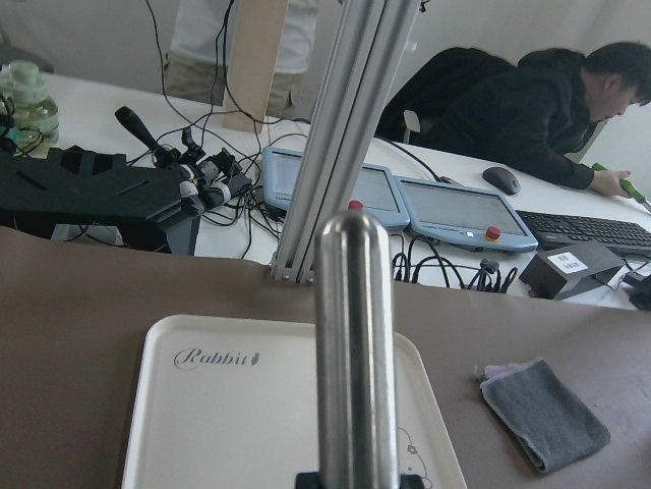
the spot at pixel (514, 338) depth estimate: 65.4 centimeters
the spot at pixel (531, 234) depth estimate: 104.7 centimeters
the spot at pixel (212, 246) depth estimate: 78.6 centimeters
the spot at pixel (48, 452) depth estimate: 38.2 centimeters
